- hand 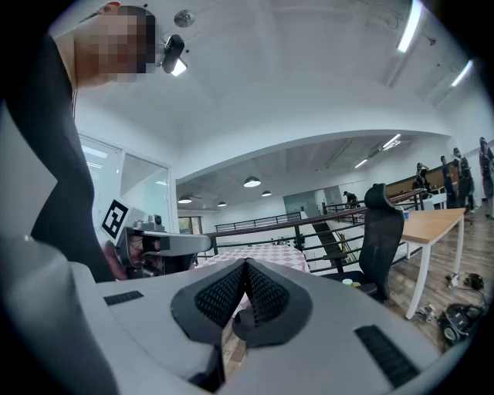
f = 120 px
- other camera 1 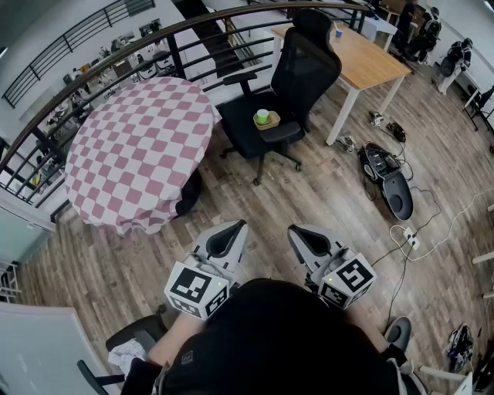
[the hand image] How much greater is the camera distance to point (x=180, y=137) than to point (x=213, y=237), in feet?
1.2
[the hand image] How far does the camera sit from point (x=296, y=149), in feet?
14.1
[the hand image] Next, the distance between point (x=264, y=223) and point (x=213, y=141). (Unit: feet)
18.8
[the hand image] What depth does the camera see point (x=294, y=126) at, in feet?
5.1
